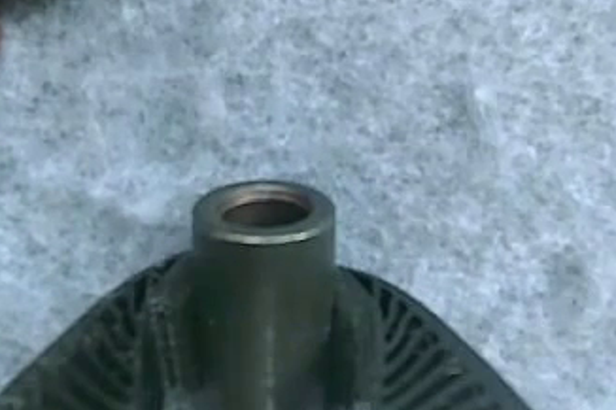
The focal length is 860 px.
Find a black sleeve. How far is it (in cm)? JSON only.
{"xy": [261, 314], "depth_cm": 10.5}
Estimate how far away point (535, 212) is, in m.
0.133
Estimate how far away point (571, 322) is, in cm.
13.3
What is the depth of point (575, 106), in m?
0.133
